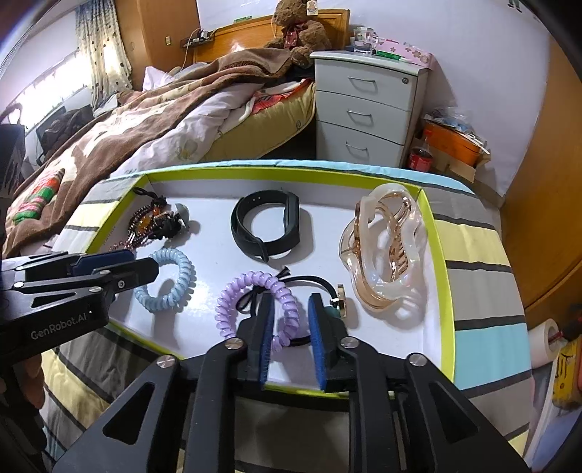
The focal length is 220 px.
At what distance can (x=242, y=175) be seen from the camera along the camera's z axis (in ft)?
0.60

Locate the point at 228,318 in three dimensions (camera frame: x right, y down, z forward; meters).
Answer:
(-0.037, 0.044, 0.127)

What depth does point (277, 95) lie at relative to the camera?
69.9 cm

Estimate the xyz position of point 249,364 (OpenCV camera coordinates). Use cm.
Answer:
(-1.4, 4.3, 7.2)

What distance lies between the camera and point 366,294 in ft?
0.39

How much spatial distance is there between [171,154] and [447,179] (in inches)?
21.18

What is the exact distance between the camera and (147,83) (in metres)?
1.17

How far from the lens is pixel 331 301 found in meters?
0.12

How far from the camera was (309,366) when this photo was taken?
0.11 meters

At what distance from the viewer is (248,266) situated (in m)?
0.15

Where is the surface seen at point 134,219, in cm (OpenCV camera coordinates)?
(-15.4, -2.5, 18.4)

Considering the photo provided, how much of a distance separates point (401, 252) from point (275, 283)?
77mm

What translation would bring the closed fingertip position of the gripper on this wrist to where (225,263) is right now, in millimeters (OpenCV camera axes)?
(-47, -22, 28)

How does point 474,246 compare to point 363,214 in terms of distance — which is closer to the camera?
point 363,214

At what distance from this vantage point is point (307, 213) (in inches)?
7.17

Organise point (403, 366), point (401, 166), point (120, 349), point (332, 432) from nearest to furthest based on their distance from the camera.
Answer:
1. point (403, 366)
2. point (332, 432)
3. point (120, 349)
4. point (401, 166)

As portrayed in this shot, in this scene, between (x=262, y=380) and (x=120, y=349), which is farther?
(x=120, y=349)

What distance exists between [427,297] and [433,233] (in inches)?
1.68

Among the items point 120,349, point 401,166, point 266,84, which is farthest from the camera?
point 401,166

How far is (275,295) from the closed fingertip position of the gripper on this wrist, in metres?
0.01

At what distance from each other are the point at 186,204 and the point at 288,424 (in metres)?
0.20

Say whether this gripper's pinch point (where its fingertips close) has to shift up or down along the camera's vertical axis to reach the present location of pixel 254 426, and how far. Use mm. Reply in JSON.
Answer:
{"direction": "down", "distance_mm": 65}

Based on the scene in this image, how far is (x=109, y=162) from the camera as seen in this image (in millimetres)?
405

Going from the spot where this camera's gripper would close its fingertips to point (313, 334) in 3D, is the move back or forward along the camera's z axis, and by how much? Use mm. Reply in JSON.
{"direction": "back", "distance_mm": 35}

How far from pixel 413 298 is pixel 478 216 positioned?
0.14 m

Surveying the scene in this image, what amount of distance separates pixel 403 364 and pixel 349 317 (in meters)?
0.06

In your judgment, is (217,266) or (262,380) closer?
(262,380)
